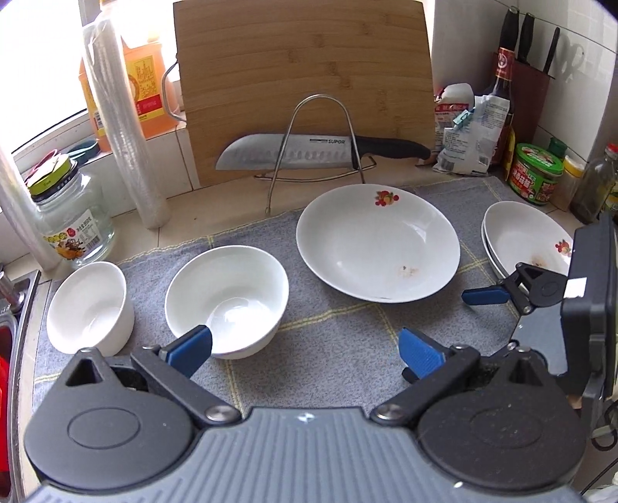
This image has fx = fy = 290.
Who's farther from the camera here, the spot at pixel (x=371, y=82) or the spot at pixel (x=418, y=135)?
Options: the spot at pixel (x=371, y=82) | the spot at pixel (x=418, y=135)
the spot at pixel (x=418, y=135)
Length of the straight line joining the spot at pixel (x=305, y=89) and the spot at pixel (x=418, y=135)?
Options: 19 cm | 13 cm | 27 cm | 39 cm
19 cm
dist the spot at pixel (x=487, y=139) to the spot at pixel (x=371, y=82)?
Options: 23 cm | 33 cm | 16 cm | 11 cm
23 cm
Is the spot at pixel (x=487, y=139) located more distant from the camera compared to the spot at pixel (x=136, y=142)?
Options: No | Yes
Yes
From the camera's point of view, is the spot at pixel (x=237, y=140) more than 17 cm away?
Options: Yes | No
Yes
